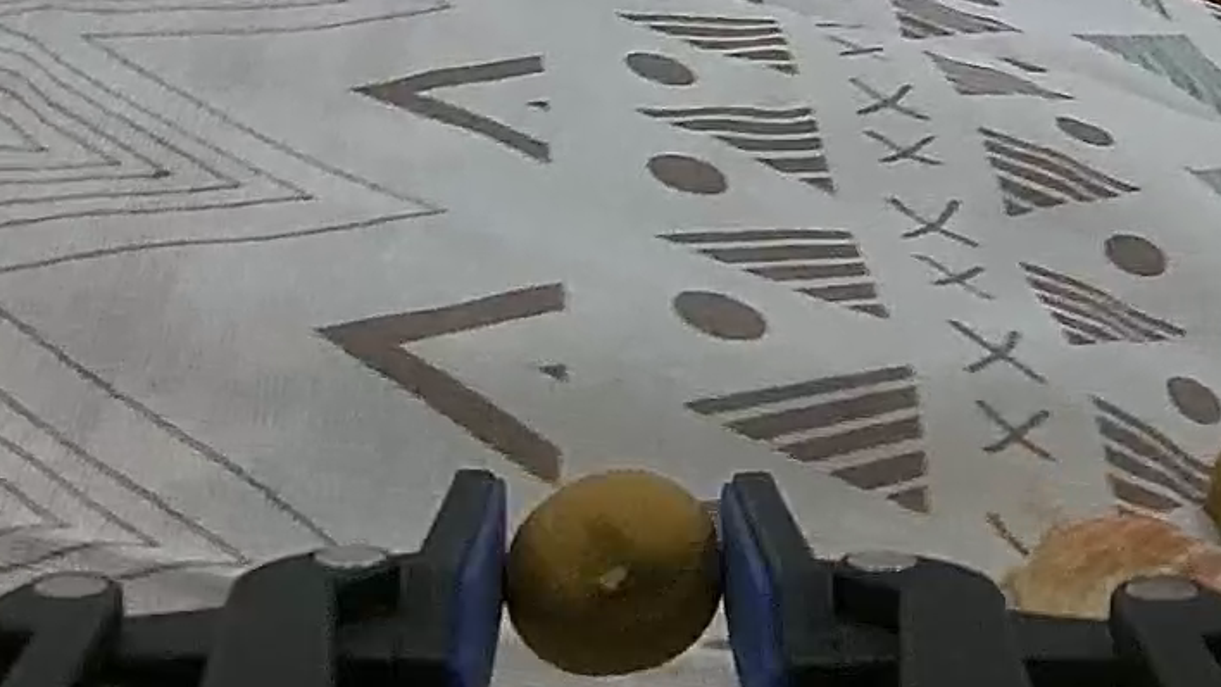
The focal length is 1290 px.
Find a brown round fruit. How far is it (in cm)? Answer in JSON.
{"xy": [614, 572], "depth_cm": 12.5}
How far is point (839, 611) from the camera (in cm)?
10.4
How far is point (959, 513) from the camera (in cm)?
23.5
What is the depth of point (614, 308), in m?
0.244
